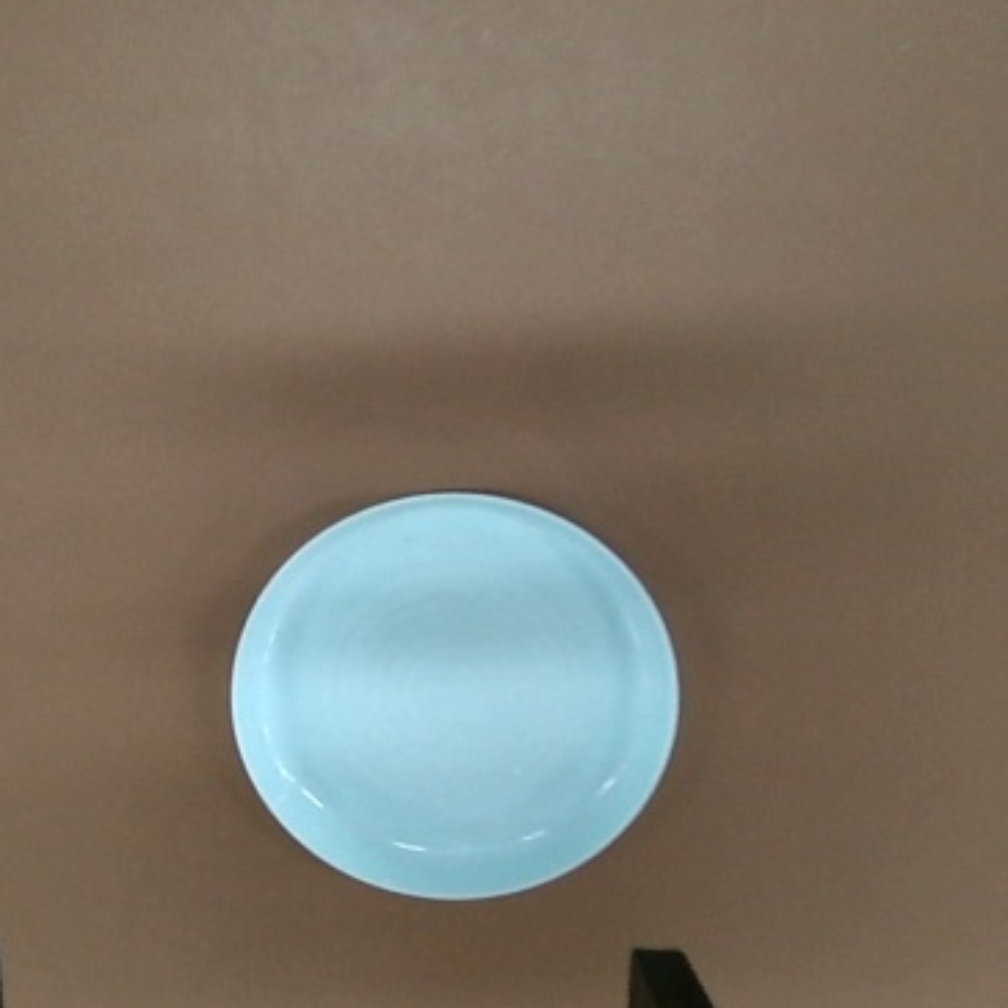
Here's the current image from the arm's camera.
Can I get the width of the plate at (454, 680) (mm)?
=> Best guess: 184 millimeters.
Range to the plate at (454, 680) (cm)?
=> Roughly 45.9 centimeters from the viewpoint.
